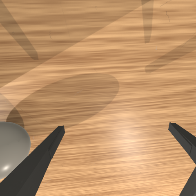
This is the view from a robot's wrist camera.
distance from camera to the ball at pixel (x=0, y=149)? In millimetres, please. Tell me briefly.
The estimated depth of the ball at pixel (x=0, y=149) from the camera is 132 mm.
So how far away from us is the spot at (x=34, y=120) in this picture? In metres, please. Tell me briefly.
The spot at (x=34, y=120) appears at a camera distance of 0.179 m.
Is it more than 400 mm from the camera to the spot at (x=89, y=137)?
Nope.
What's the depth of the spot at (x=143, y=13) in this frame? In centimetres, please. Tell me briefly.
The spot at (x=143, y=13) lies at roughly 11.7 cm from the camera.
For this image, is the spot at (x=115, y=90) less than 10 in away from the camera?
Yep.
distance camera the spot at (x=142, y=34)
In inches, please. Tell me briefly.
Looking through the camera, the spot at (x=142, y=34) is about 5.0 in away.
